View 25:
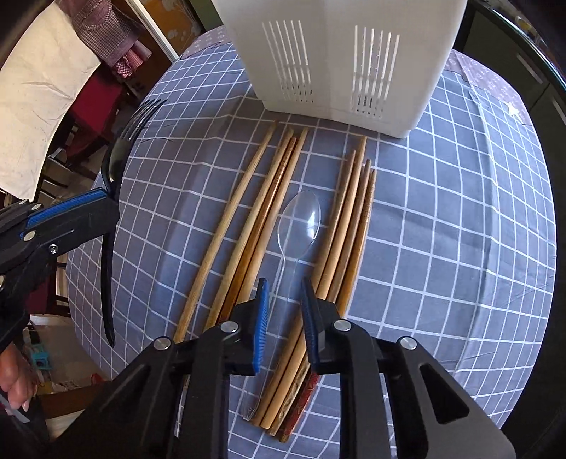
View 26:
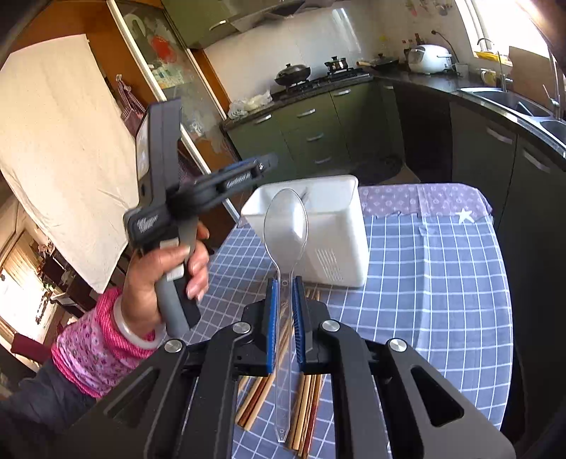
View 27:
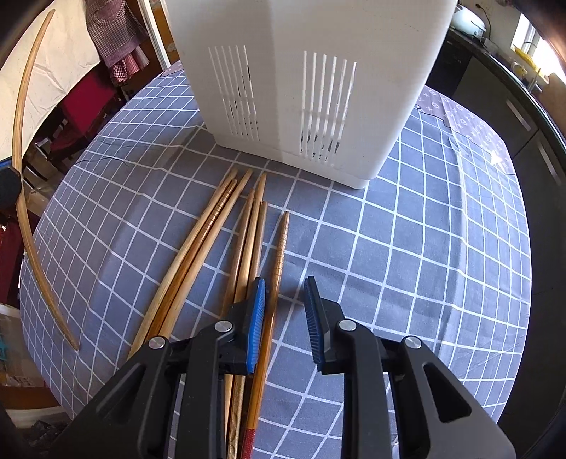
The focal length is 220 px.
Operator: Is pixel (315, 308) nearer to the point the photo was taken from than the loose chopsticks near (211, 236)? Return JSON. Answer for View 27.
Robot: {"estimate": true}
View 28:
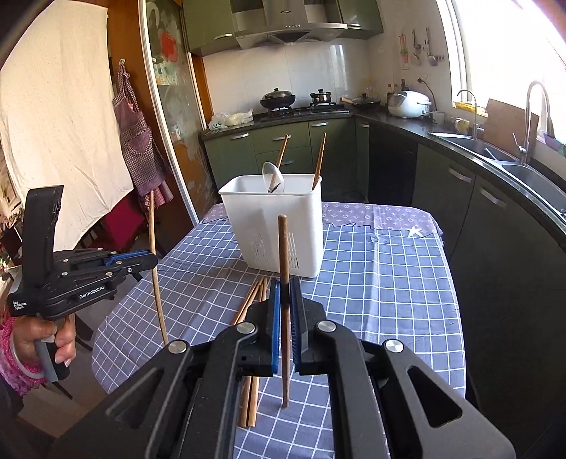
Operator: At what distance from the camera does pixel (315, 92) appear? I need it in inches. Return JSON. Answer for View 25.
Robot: {"estimate_in": 5.3}
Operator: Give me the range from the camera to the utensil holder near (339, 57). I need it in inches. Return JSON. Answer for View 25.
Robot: {"estimate_in": 3.7}
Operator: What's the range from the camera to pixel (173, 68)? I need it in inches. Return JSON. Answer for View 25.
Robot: {"estimate_in": 9.7}
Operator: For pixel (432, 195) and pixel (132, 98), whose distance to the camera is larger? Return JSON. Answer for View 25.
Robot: {"estimate": "pixel (132, 98)"}
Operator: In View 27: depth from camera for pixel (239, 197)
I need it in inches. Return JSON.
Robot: {"estimate_in": 6.1}
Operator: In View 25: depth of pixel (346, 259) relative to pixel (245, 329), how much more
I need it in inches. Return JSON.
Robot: {"estimate_in": 2.2}
